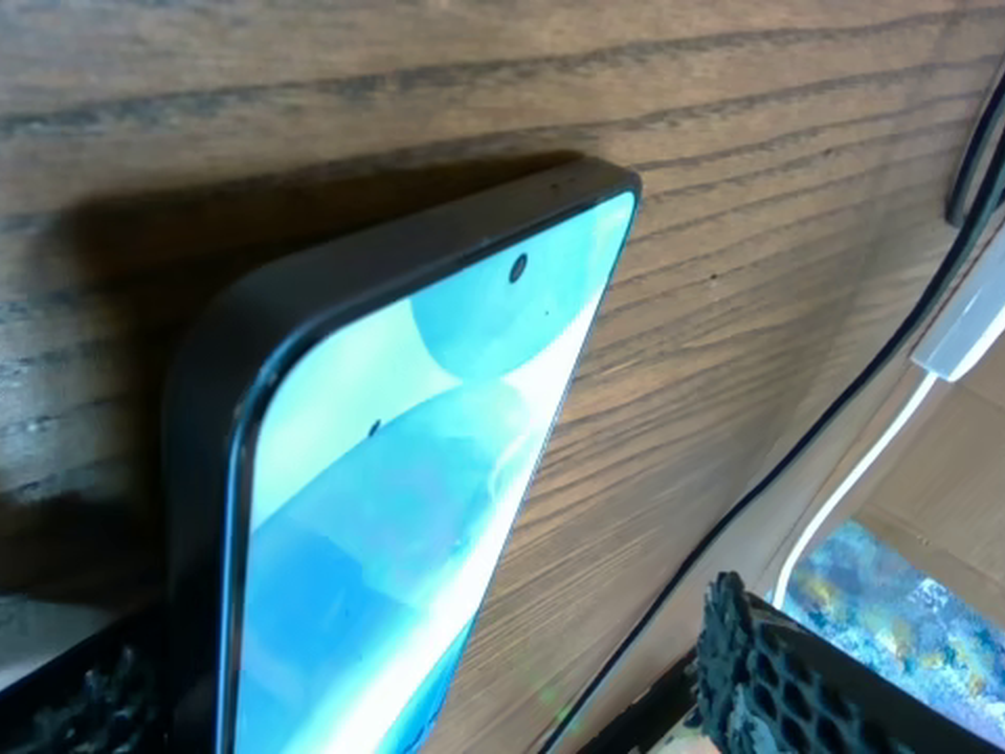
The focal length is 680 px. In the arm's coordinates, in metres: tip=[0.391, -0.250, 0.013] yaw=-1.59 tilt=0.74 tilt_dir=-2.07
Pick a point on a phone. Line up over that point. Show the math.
Phone: at (371, 373)
Going straight down, the gripper lands at: (357, 499)
Gap right in the image ≈ -0.007 m (measured in the arm's xy plane; from this camera angle, the point appears right of the landing spot)
Gap up in the image ≈ 0.048 m
Image right, in the arm's axes = (cos(yaw), sin(yaw)) = (cos(-1.59), sin(-1.59)) = (-0.019, -1.000)
Image up, in the arm's axes = (-sin(yaw), cos(yaw)) = (1.000, -0.019)
Move = gap right × image right + gap up × image up = -0.007 × (-0.019, -1.000) + 0.048 × (1.000, -0.019) = (0.048, 0.006) m
New position = tip + move = (0.391, -0.250) + (0.048, 0.006) = (0.439, -0.244) m
Length of the move = √(0.048² + 0.006²) = 0.048 m
Lined up before moving (within 0.02 m)? 0.048 ≥ 0.02, so no
